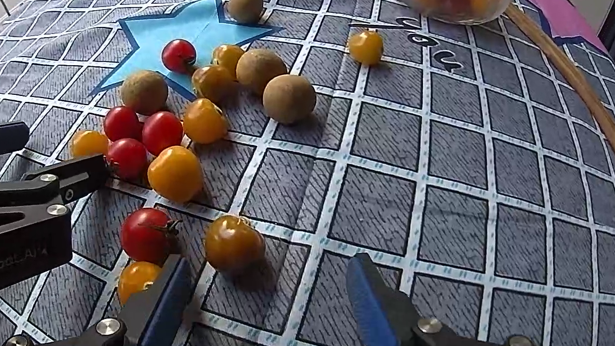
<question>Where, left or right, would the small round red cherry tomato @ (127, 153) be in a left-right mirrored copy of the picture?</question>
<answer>Right</answer>
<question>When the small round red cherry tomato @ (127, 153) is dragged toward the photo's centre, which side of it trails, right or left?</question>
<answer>Left</answer>
